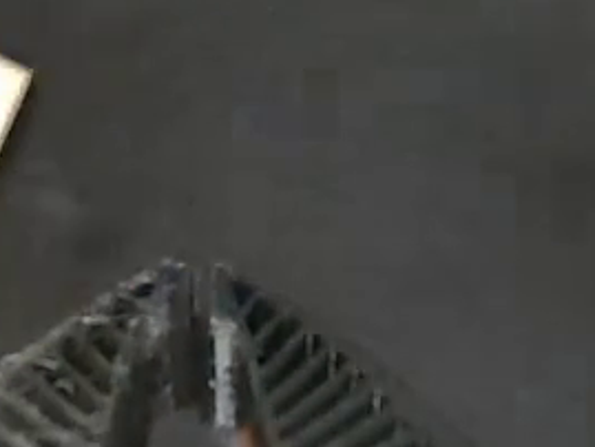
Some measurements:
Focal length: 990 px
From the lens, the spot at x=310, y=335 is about 116 mm away.
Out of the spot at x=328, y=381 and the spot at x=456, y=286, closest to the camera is the spot at x=328, y=381.
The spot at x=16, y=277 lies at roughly 227 mm from the camera.
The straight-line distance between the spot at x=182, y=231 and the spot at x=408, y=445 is 135 mm.
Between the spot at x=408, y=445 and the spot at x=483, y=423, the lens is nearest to the spot at x=408, y=445.
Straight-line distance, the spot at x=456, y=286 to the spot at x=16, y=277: 102 mm.
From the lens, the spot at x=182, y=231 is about 228 mm away.
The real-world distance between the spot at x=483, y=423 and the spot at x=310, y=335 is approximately 141 mm.
